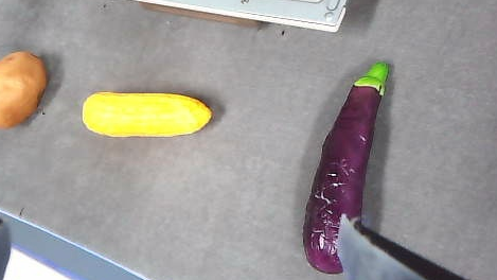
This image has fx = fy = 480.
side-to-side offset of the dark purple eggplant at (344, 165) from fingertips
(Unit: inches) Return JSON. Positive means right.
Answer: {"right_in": 5}
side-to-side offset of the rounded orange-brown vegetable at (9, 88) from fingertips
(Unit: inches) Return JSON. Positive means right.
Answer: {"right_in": -7}
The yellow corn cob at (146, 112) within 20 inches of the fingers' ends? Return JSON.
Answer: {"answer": true}
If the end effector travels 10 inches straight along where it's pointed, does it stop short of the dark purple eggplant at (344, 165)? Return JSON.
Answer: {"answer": false}
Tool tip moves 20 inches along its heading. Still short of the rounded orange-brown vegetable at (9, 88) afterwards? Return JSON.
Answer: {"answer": false}
